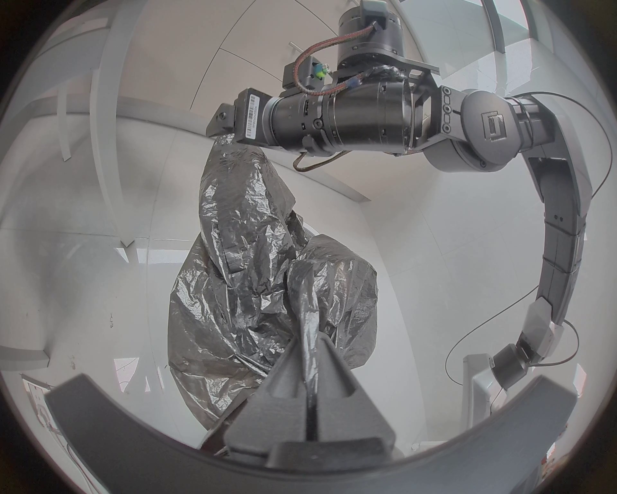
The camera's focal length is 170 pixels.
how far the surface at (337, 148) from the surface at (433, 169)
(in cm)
119.1 cm
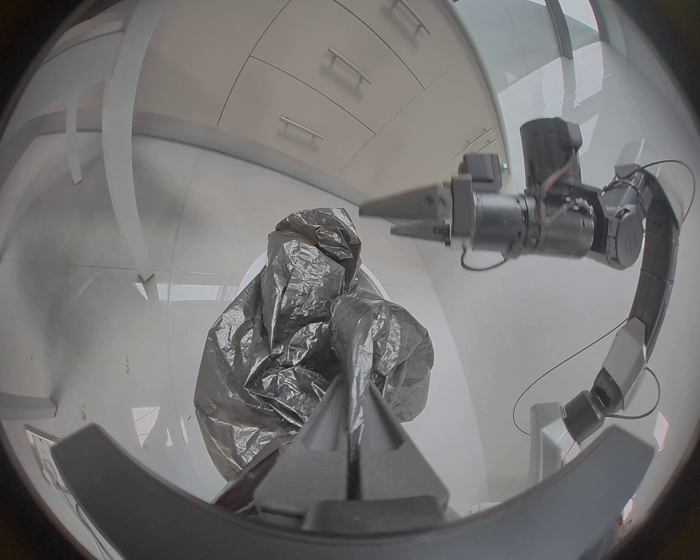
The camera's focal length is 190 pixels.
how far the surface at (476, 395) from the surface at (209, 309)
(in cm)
130.9 cm
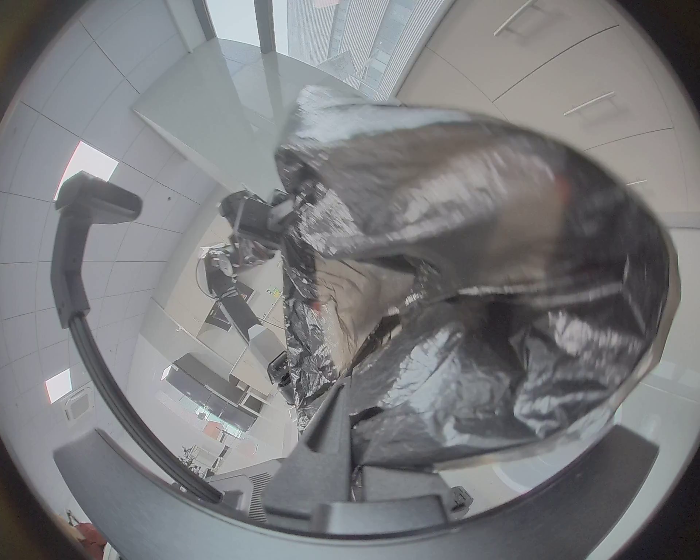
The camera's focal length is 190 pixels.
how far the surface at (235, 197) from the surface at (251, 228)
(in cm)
13.1 cm
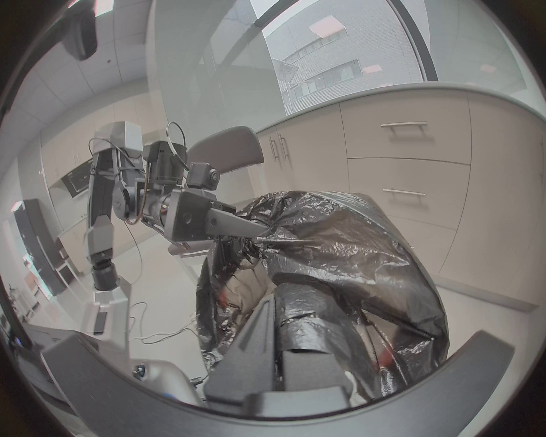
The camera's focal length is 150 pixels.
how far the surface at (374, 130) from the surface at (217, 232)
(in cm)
57.5 cm
